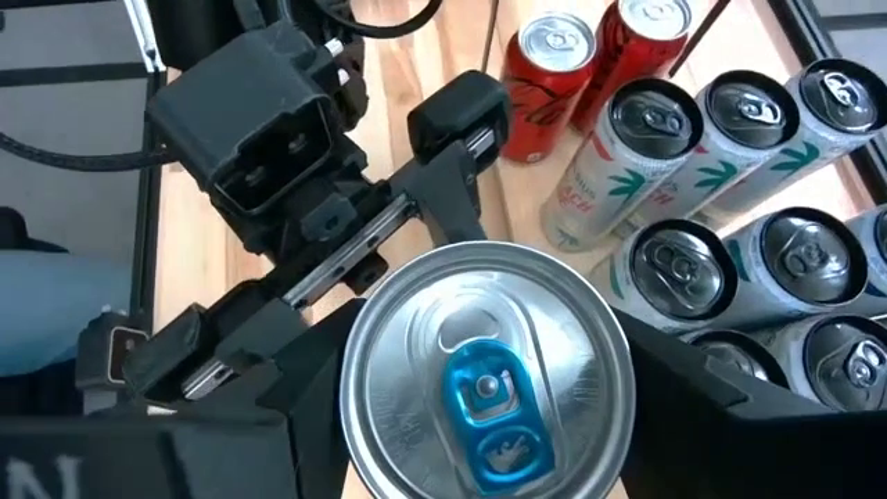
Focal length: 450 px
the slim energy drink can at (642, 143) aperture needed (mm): 48
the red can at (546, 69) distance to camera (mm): 303
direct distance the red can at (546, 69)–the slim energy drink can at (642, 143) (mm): 91
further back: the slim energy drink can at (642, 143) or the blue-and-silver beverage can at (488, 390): slim energy drink can
